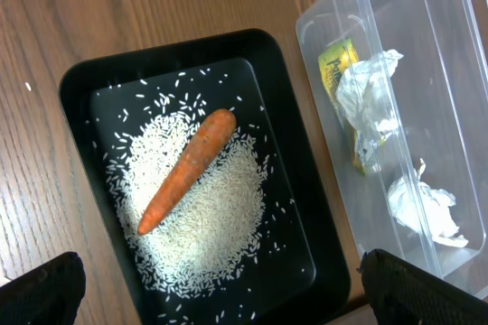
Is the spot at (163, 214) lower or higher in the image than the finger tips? Higher.
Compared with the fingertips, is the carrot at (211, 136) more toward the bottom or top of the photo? Top.
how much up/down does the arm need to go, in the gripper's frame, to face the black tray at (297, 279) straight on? 170 millimetres down.
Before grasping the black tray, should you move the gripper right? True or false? True.
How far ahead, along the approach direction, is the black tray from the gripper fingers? 149 millimetres.
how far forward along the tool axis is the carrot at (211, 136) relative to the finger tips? 165 millimetres.
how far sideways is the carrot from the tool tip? 7 millimetres left.
